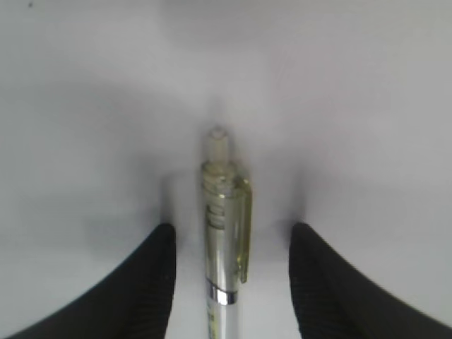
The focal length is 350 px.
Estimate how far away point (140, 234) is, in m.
0.118
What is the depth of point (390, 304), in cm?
7.3
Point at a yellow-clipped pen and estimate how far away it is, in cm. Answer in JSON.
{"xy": [226, 212], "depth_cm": 10.6}
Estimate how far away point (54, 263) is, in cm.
12.3
